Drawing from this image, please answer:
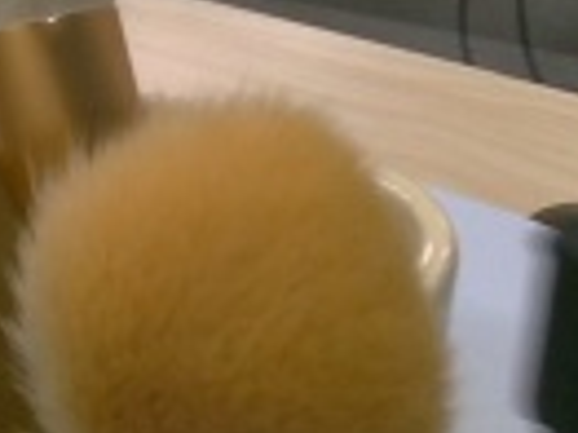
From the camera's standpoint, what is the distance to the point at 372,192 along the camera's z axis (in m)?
0.07

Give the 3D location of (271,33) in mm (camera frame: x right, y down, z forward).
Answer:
(-9, -80, 426)

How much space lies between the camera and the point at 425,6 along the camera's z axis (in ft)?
5.55

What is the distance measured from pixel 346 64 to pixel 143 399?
36.0 centimetres

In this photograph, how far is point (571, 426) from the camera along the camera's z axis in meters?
0.09

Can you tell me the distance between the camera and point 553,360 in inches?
3.65

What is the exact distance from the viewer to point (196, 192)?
0.06 meters

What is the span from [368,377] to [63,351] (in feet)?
0.06

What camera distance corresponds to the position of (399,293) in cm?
6.5

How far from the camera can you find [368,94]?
1.285 ft

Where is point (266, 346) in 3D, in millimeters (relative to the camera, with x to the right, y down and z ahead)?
(-2, 8, 59)

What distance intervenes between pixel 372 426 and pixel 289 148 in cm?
1.9

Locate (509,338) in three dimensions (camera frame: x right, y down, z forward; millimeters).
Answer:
(56, 32, 271)

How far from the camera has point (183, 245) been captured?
0.197ft

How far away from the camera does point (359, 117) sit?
0.38 meters
